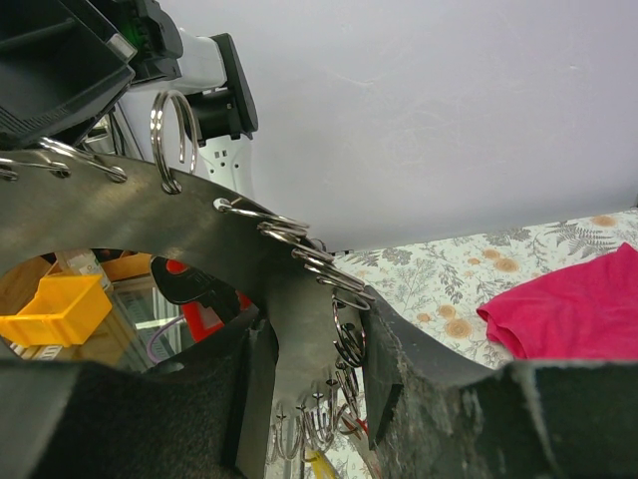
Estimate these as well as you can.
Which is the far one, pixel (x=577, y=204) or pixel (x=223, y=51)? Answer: pixel (x=577, y=204)
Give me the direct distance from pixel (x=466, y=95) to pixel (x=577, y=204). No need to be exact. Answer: approx. 359 millimeters
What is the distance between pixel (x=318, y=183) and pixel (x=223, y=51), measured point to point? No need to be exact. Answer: approx. 363 millimeters
